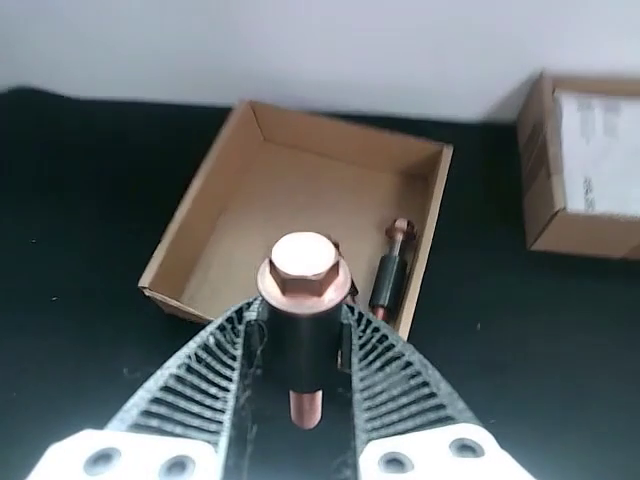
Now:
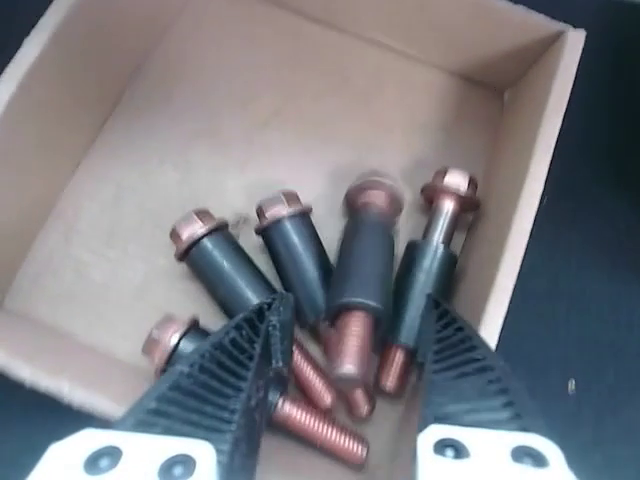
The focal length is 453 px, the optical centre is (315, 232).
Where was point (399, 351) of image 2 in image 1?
[379, 308]
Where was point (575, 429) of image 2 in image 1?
[483, 347]
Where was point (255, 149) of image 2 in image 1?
[296, 221]
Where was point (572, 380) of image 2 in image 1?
[478, 323]
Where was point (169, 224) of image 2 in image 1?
[255, 262]
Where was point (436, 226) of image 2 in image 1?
[394, 247]
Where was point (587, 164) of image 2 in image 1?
[476, 211]
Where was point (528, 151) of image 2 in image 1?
[430, 204]
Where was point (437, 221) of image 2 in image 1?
[394, 245]
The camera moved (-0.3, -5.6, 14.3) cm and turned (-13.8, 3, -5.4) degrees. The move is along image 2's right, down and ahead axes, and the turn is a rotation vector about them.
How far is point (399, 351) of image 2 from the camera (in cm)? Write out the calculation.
Match in image 1: (379, 308)
Lens distortion: small
Without the rotation = (379, 308) rotated by (13.8, -3, 5.4) degrees = (352, 203)
Disparity in y = 203 - 351 = -148 px
Pixels from centre = 203 - 232 = -29 px
Depth = (focal length · move down - pixels from centre · move ahead) / disparity = (453 · (-5.6) - (-29) · 14.3) / (-148) = (-2536.8 - (-414.7)) / (-148) = -2122.1 / (-148) = 14.3 cm
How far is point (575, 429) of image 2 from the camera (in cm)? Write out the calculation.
Match in image 1: (483, 347)
Lens distortion: small
Without the rotation = (483, 347) rotated by (13.8, -3, 5.4) degrees = (445, 248)
Disparity in y = 248 - 429 = -181 px
Pixels from centre = 248 - 232 = 16 px
Depth = (focal length · move down - pixels from centre · move ahead) / disparity = (453 · (-5.6) - 16 · 14.3) / (-181) = (-2536.8 - 228.8) / (-181) = -2765.6 / (-181) = 15.3 cm
